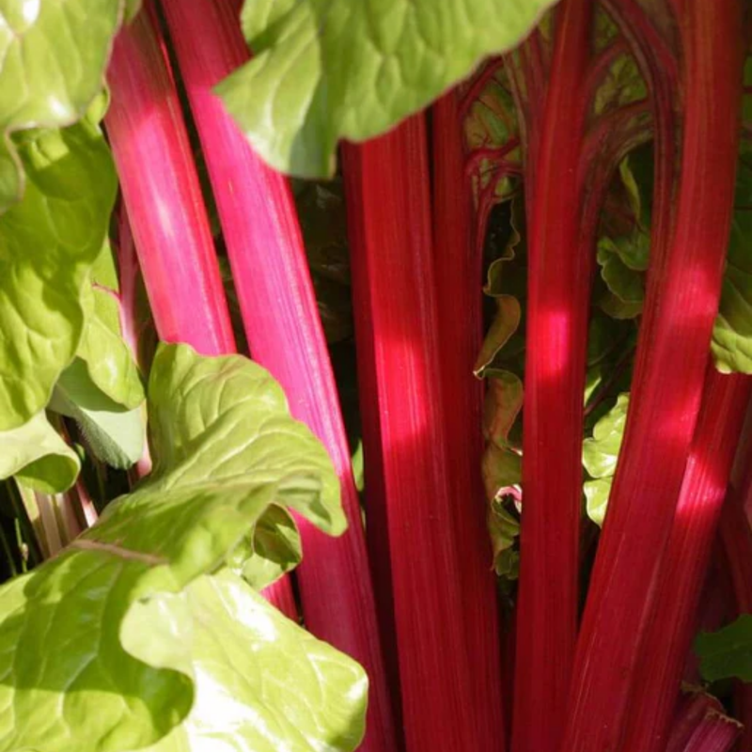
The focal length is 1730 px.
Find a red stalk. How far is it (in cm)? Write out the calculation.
Location: (165, 208)
Edge pixels: (123, 29), (283, 612)
Size in pixels = √((283 - 123)² + (612 - 29)²) = 605 px
Actual size ≈ 24.3 cm
Depth = focal length · actual size / size in pixels = 1730 · 24.3 / 605 = 69.5 cm
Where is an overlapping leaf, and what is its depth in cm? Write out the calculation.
Location: (603, 458)
Edge pixels: (590, 518), (619, 395)
Size in pixels = √((619 - 590)² + (518 - 395)²) = 126 px
Actual size ≈ 5.7 cm
Depth = focal length · actual size / size in pixels = 1730 · 5.7 / 126 = 78.3 cm
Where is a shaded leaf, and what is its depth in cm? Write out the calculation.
Location: (100, 417)
Edge pixels: (60, 374), (137, 461)
Size in pixels = √((137 - 60)² + (461 - 374)²) = 116 px
Actual size ≈ 4.7 cm
Depth = focal length · actual size / size in pixels = 1730 · 4.7 / 116 = 70.1 cm
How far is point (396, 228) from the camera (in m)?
0.708
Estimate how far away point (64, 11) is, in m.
0.551
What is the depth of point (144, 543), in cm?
58.7
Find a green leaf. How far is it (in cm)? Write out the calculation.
Location: (239, 424)
Edge pixels: (152, 373), (346, 522)
Size in pixels = √((346 - 152)² + (522 - 373)²) = 245 px
Actual size ≈ 9.2 cm
Depth = focal length · actual size / size in pixels = 1730 · 9.2 / 245 = 65.0 cm
